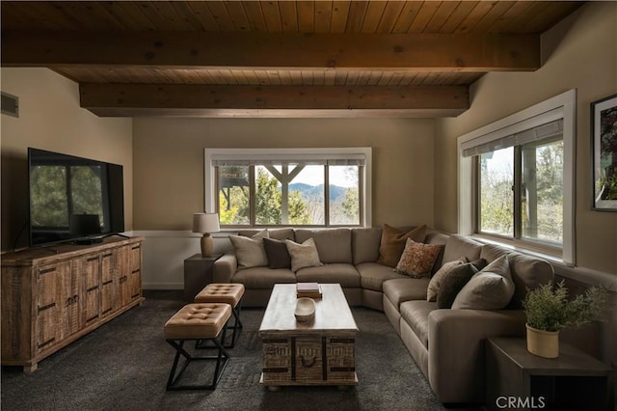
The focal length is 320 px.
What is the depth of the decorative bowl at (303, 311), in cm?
238.7
